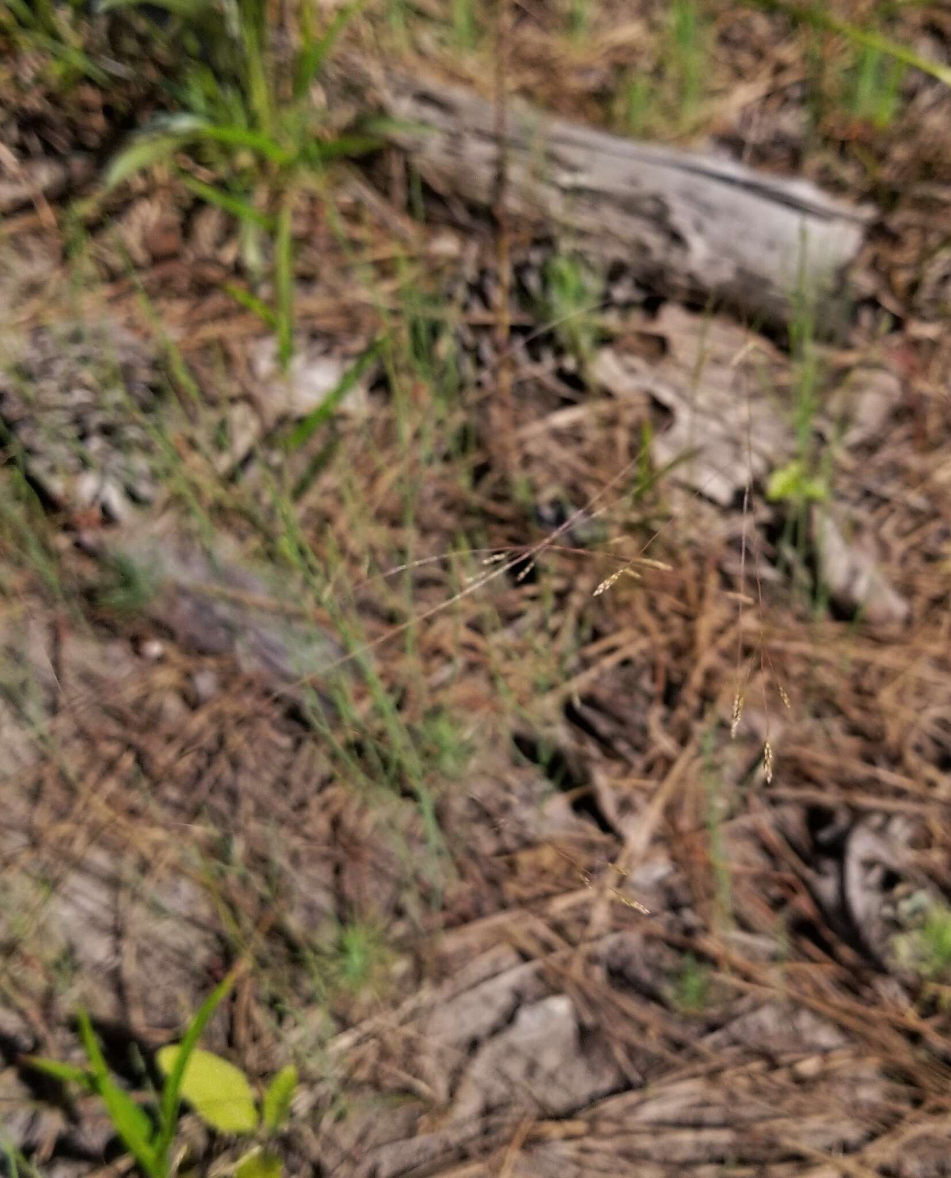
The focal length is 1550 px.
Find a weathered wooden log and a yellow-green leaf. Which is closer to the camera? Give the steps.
Weathered wooden log: pixel (643, 205), depth ≈ 89.4 cm
Yellow-green leaf: pixel (214, 1090), depth ≈ 64.4 cm
Compare the depths: 64.4 < 89.4
Closer to the camera: yellow-green leaf
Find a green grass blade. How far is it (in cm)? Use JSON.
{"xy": [284, 280], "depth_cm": 84.4}
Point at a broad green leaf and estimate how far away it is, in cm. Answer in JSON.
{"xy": [184, 1059], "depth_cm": 61.1}
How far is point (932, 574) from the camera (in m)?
0.813
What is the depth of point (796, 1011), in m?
0.680
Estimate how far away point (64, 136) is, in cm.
95.0
